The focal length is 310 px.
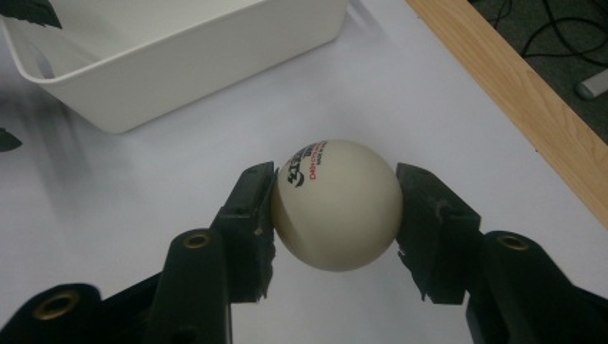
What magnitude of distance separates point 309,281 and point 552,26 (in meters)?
1.51

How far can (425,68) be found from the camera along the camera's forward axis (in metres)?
0.35

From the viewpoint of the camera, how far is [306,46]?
324 mm

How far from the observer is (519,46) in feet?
3.84

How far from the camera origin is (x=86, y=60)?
0.995ft

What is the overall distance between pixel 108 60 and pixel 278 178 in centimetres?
19.0

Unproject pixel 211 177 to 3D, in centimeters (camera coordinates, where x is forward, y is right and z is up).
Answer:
(28.9, -8.5, -0.5)

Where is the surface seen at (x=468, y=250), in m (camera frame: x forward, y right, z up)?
(0.072, 0.038, -0.018)

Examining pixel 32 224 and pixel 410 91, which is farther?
pixel 410 91

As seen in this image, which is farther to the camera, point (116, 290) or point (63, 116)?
point (63, 116)

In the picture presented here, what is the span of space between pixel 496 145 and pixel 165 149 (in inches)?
13.00

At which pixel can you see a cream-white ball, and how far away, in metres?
[337, 205], 0.080 metres

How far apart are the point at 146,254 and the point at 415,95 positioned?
30.2 centimetres

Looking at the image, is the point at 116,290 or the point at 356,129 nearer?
the point at 116,290

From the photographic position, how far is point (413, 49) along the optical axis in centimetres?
35.3

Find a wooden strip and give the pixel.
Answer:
(516, 101)

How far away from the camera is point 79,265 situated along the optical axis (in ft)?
0.84

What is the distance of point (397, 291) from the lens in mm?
264

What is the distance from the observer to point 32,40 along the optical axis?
24.3 centimetres
